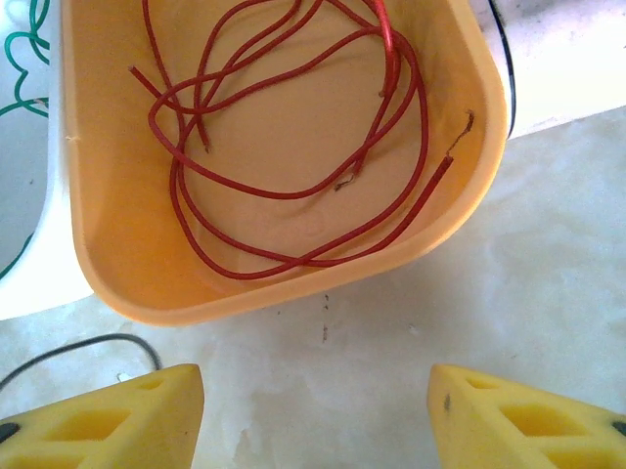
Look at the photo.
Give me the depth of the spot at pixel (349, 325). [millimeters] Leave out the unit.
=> 177
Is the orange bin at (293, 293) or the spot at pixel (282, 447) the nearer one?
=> orange bin at (293, 293)
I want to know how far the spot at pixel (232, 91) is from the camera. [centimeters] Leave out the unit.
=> 22.2
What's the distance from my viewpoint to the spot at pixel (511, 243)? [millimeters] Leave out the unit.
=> 164
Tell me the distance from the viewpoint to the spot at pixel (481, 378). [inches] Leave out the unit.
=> 3.2
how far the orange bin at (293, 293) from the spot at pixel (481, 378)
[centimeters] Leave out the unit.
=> 5.8
